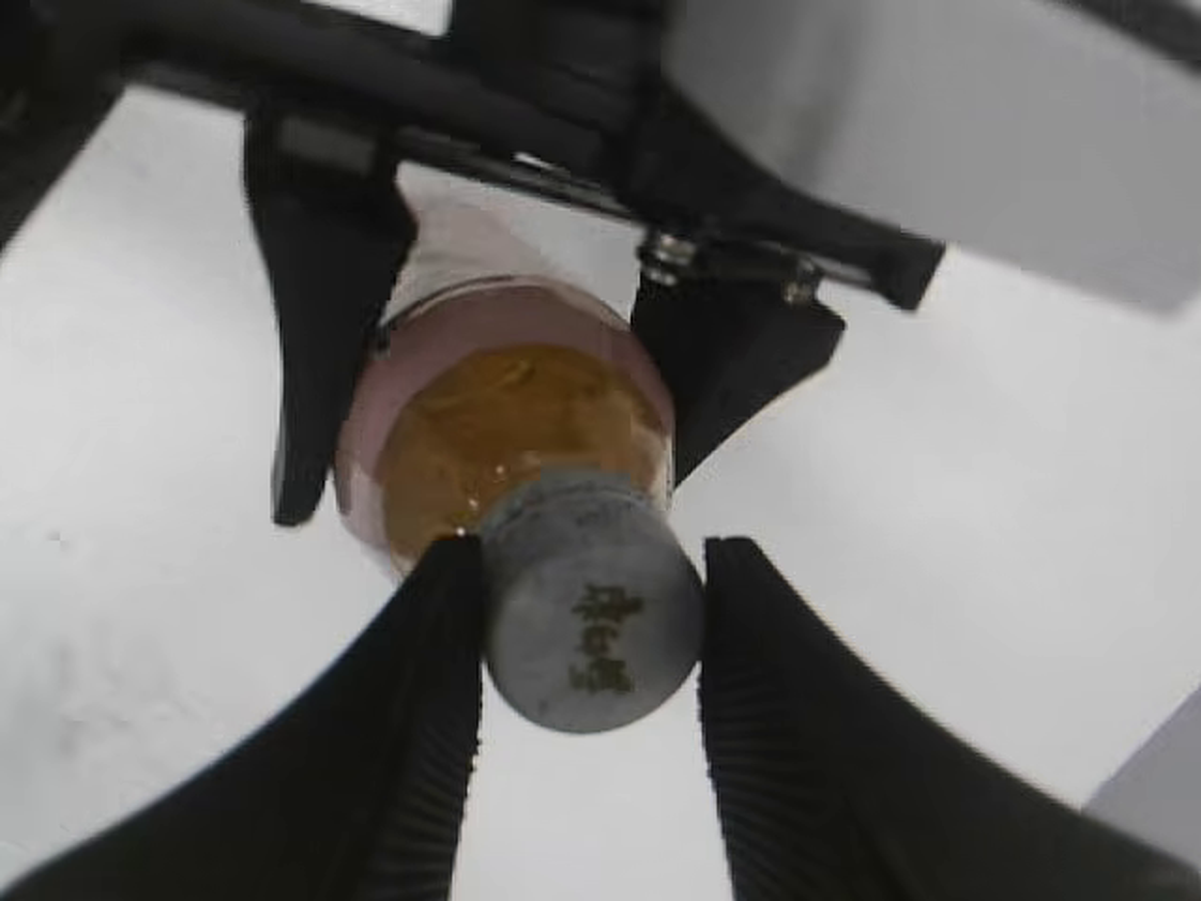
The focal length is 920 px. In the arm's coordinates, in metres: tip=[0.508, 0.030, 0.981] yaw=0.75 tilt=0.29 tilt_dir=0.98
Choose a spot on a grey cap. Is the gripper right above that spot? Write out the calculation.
Grey cap: at (597, 629)
Spot straight below the gripper: (596, 608)
Offset right in the picture ≈ -0.004 m
Offset up in the picture ≈ 0.005 m (measured parallel to the ground, though from here the point appears below the landing spot)
Picture right, in the arm's axes = (cos(yaw), sin(yaw)) = (cos(0.75), sin(0.75)) = (0.732, 0.682)
Picture up, in the arm's axes = (-sin(yaw), cos(yaw)) = (-0.682, 0.732)
Move = offset right × picture right + offset up × picture up = -0.004 × (0.732, 0.682) + 0.005 × (-0.682, 0.732) = (-0.006, 0.001) m
Goal = tip + move = (0.508, 0.030) + (-0.006, 0.001) = (0.502, 0.031) m
Length of the move = √((-0.006)² + 0.001²) = 0.006 m
Lined up (within 0.02 m)? 0.006 < 0.02, so yes
